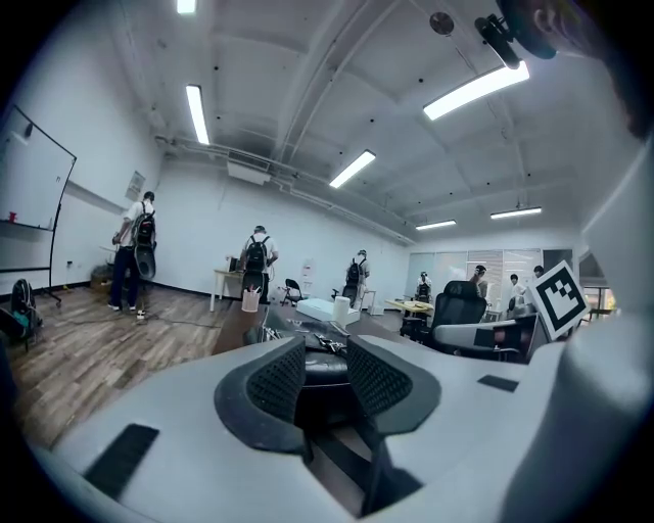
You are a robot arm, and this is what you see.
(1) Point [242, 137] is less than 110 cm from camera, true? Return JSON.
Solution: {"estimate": false}
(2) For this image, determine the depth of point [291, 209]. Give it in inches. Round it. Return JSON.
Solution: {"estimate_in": 146}
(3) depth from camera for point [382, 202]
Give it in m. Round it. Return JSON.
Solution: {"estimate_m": 4.69}
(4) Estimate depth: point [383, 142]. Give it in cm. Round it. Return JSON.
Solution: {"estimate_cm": 247}
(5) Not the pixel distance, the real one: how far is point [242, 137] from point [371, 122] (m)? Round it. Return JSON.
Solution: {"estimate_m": 2.52}
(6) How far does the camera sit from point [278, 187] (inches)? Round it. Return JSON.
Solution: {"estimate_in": 140}
